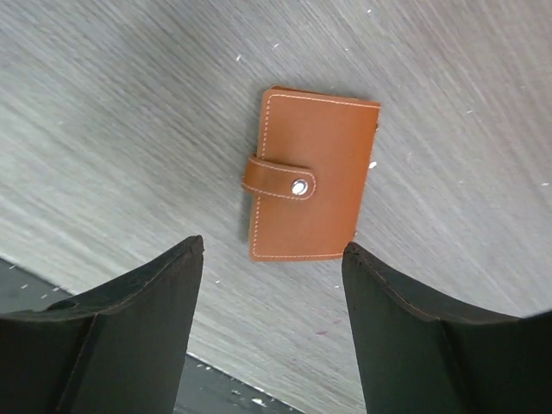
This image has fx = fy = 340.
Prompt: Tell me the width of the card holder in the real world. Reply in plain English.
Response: Around 3.0 in, I'd say.

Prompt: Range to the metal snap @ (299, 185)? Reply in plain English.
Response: 7.8 in from the camera.

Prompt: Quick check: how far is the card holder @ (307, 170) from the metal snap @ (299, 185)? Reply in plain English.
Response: About 0.4 in.

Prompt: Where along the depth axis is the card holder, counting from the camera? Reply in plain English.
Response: Around 7.8 in.

